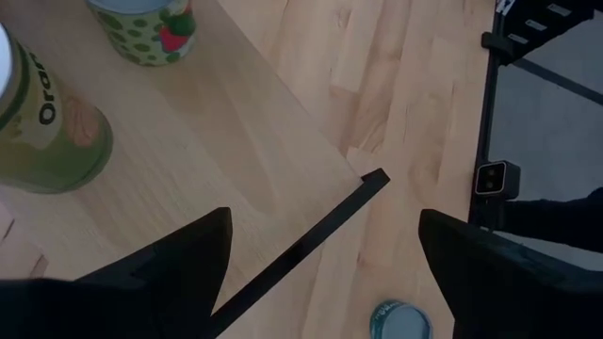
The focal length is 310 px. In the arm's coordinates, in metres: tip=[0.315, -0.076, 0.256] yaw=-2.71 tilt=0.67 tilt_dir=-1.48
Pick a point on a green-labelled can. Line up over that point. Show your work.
Green-labelled can: pixel (55, 130)
Where the gripper would land: (278, 242)
Gap right in the picture: about -0.116 m
Gap up in the picture: about 0.046 m
Picture right, in the arm's axes = (cos(yaw), sin(yaw)) = (cos(-2.71), sin(-2.71)) = (-0.908, -0.418)
Picture up, in the arm's axes = (-sin(yaw), cos(yaw)) = (0.418, -0.908)
Move = gap right * picture right + gap up * picture up = -0.116 * (-0.908, -0.418) + 0.046 * (0.418, -0.908) = (0.125, 0.007) m
Goal = tip + move = (0.315, -0.076) + (0.125, 0.007) = (0.440, -0.069) m
Length of the move = sqrt(0.125^2 + 0.007^2) = 0.125 m
Already lined up (within 0.02 m)? 0.125 >= 0.02, so no
